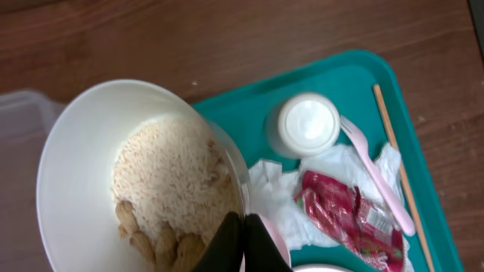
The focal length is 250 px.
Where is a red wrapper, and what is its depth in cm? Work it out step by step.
Position in the image: (353, 221)
Edge pixels: (301, 182), (403, 254)
Span in the image = sqrt((403 - 301)^2 + (254 - 182)^2) = 125 px
True span: about 13.1 cm
Depth = focal length * true span / span in the image = 250 * 13.1 / 125 = 26.2 cm
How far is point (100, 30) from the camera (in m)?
0.322
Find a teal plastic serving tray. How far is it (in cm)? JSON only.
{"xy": [342, 76], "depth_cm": 30.0}
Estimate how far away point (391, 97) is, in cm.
28.9
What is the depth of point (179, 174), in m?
0.157
